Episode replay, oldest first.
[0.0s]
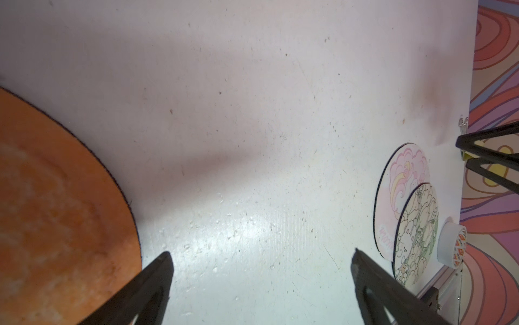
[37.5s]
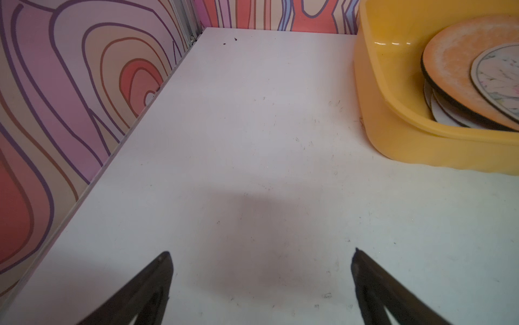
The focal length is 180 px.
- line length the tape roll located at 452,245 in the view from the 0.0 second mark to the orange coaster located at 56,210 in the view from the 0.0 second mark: 59.9 cm
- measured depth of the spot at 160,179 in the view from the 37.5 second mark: 21.5 cm
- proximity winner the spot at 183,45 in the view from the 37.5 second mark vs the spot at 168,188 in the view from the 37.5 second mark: the spot at 168,188 in the view from the 37.5 second mark
